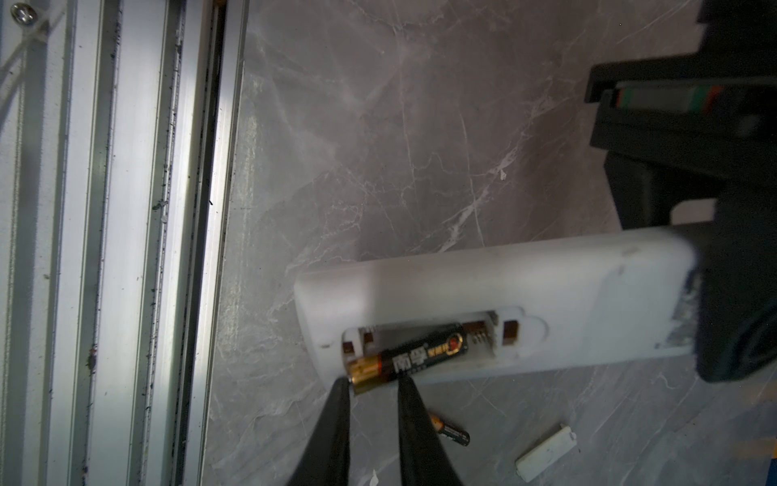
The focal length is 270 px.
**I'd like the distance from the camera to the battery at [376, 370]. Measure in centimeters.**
~9.3 centimeters

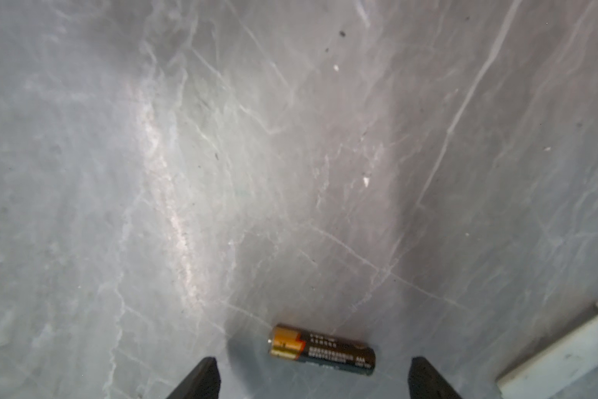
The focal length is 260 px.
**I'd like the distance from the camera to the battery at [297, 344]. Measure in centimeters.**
~9.9 centimeters

